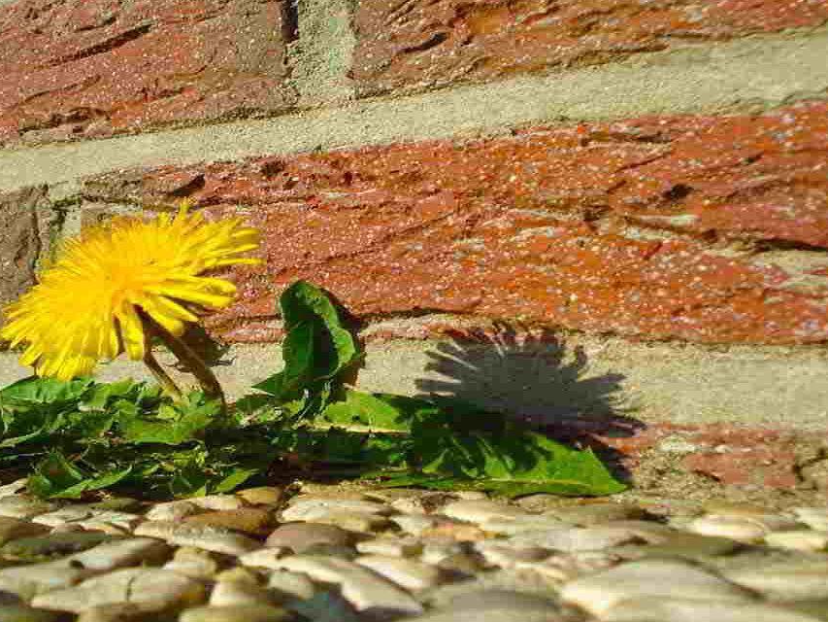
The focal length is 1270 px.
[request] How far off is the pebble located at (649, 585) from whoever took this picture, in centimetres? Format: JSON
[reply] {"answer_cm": 17.0}
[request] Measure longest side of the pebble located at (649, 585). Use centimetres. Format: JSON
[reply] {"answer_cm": 2.5}
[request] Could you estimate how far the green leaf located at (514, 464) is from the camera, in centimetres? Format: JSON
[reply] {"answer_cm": 22.8}
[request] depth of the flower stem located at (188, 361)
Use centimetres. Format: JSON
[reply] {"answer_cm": 23.0}
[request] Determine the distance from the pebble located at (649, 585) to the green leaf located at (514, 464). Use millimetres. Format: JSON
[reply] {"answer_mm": 60}
